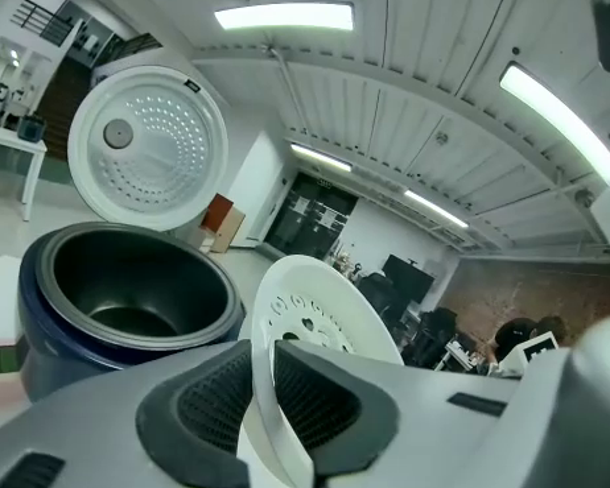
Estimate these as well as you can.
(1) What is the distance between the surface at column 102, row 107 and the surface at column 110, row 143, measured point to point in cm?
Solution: About 5.3 cm
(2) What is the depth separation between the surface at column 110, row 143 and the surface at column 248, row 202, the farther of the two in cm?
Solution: About 371.0 cm
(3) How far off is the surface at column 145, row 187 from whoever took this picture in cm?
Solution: About 25.4 cm
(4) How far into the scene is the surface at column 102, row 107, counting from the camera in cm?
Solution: About 14.9 cm
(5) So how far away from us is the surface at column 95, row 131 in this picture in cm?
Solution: About 15.6 cm
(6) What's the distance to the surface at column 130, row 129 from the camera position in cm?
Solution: About 19.3 cm
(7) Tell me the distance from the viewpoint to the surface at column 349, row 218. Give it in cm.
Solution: About 489.2 cm
